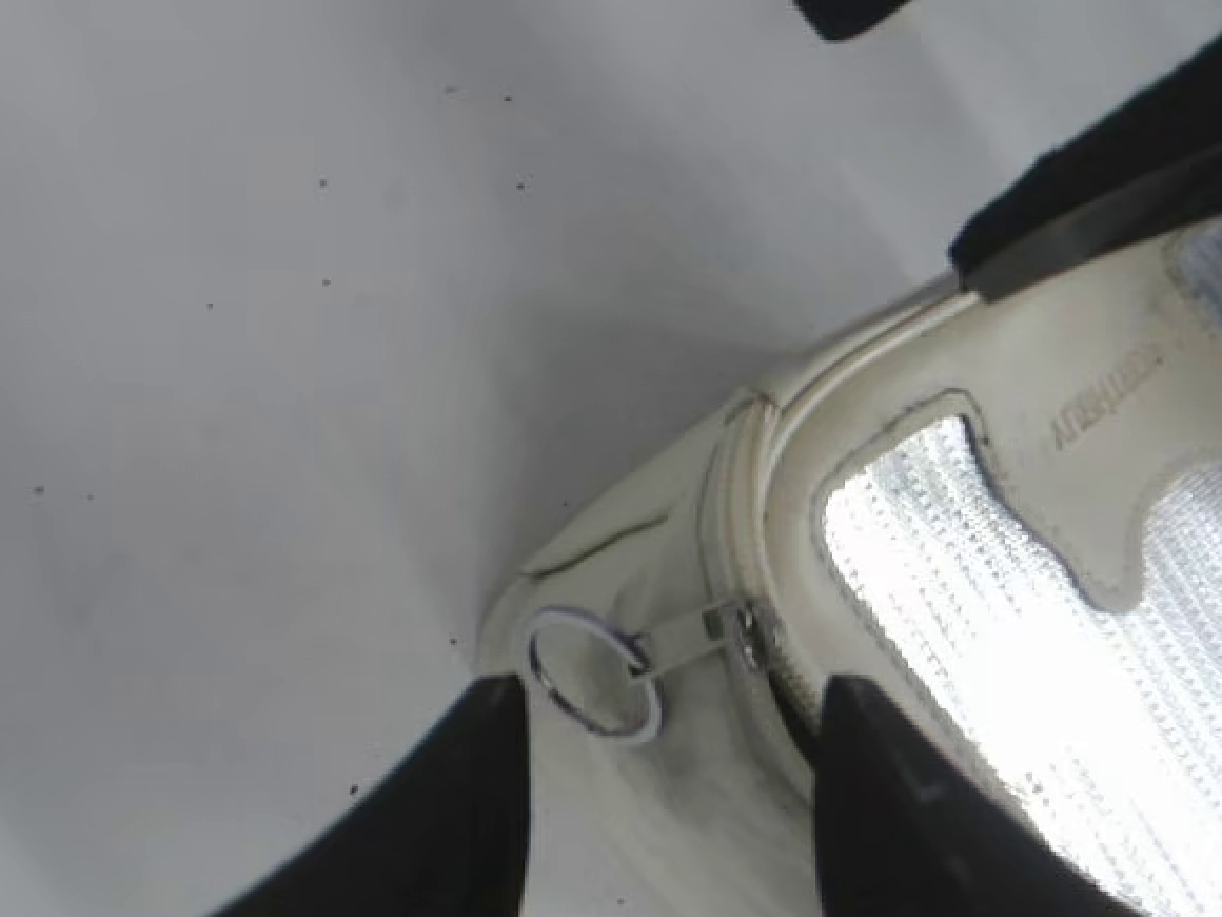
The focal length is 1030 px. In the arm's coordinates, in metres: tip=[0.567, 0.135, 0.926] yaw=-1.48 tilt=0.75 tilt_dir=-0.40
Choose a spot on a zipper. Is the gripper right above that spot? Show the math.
Zipper: at (715, 635)
Going straight down, the gripper lands at: (407, 770)
Offset right in the picture: about 0.020 m
Offset up in the picture: about 0.020 m
Picture right, in the arm's axes = (cos(yaw), sin(yaw)) = (cos(-1.48), sin(-1.48)) = (0.091, -0.996)
Picture up, in the arm's axes = (-sin(yaw), cos(yaw)) = (0.996, 0.091)
Move = offset right * picture right + offset up * picture up = 0.020 * (0.091, -0.996) + 0.020 * (0.996, 0.091) = (0.022, -0.018) m
Goal = tip + move = (0.567, 0.135) + (0.022, -0.018) = (0.589, 0.117) m
Distance to move = sqrt(0.022^2 + (-0.018)^2) = 0.028 m
Lined up (within 0.02 m)? 0.028 >= 0.02, so no
